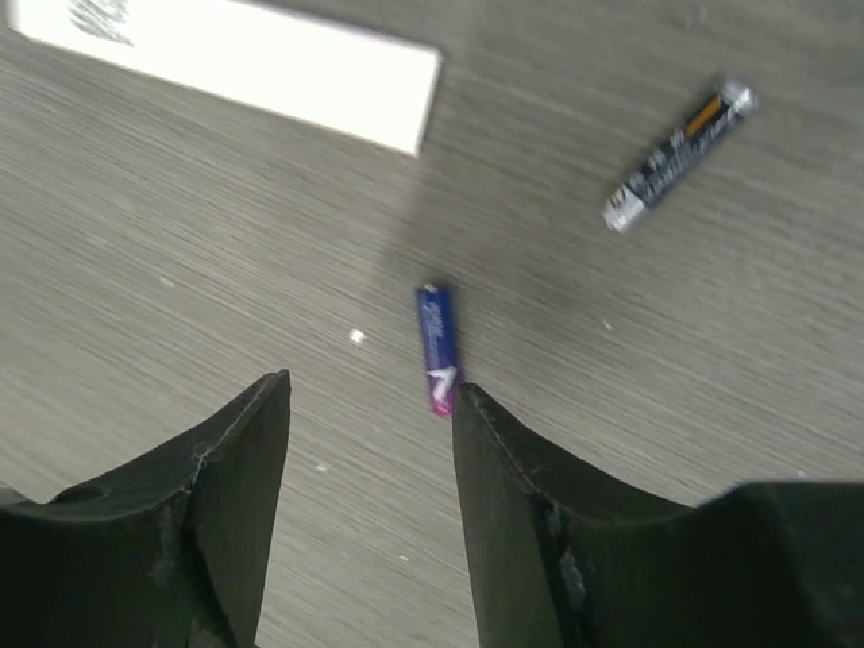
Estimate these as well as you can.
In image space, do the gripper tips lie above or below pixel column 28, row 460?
above
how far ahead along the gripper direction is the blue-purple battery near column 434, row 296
41 mm
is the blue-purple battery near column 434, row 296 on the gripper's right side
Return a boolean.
true
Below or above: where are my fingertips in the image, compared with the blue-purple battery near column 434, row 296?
below
